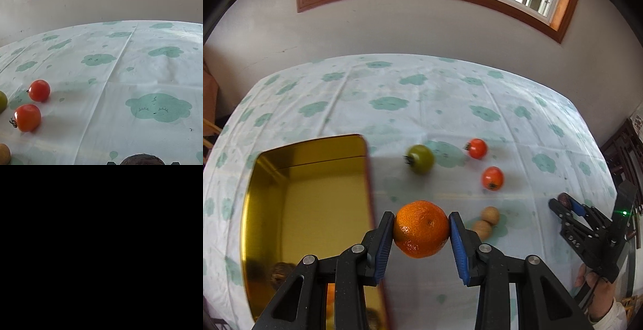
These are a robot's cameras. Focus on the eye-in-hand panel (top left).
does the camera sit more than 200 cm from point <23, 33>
no

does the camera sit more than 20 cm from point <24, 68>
yes

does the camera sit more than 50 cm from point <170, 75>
no

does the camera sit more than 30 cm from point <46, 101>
no

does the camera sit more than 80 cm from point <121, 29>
no

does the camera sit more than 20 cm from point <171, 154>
no

